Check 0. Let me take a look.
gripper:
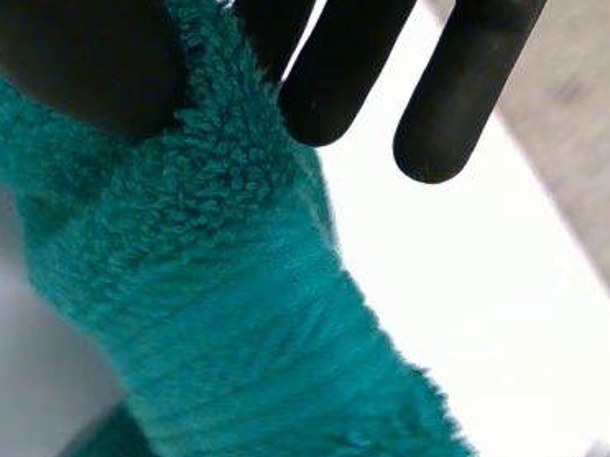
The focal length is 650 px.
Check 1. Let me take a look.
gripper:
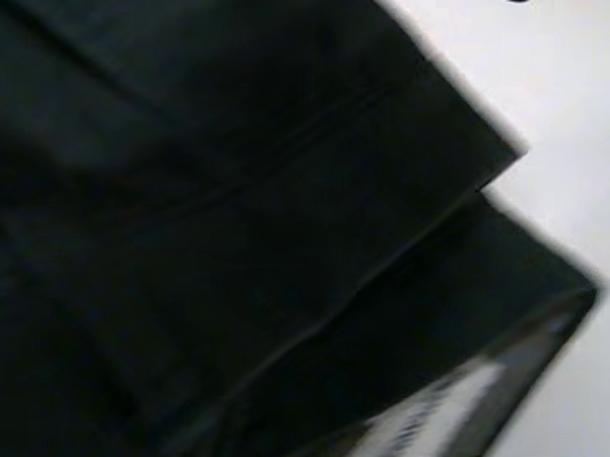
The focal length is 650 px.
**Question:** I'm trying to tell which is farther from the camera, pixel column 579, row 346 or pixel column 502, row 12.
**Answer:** pixel column 502, row 12

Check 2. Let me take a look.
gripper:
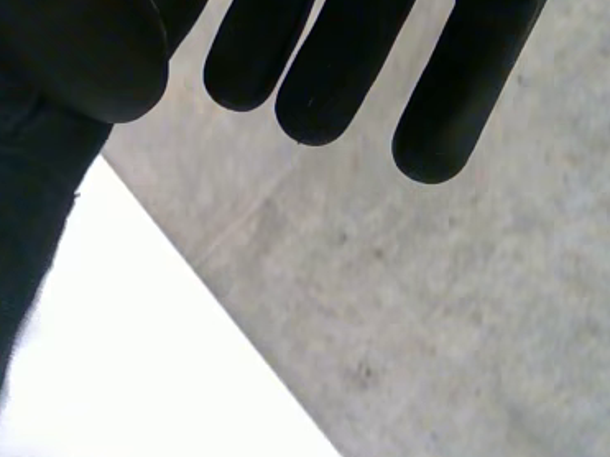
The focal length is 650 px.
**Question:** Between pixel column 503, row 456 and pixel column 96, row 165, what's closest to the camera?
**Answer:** pixel column 503, row 456

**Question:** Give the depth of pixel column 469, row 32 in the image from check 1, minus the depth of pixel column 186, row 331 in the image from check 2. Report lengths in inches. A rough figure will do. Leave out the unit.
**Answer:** -10

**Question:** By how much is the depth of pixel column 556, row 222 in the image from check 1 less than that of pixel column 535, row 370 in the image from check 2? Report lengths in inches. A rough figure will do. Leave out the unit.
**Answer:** 13

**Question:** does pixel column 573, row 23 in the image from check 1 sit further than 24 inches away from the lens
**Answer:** no

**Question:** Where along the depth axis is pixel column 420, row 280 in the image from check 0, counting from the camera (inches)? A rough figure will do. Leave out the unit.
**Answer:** 17

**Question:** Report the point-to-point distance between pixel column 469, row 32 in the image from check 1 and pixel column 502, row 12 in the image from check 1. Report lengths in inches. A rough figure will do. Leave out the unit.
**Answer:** 2

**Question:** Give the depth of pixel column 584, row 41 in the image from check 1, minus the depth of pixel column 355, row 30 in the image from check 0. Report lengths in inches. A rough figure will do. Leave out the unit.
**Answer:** 12

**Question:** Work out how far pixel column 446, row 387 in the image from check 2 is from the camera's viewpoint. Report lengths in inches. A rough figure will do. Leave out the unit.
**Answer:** 25

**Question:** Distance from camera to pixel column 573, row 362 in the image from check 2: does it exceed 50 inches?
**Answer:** no

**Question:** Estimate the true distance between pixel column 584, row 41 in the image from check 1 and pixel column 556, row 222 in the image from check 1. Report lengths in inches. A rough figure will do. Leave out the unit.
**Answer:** 8

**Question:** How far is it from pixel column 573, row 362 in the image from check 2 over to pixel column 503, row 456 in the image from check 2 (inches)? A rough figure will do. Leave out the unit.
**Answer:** 4

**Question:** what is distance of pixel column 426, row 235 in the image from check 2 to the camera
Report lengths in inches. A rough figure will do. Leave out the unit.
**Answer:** 26

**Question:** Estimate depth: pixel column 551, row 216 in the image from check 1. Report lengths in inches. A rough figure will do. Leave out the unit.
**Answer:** 11

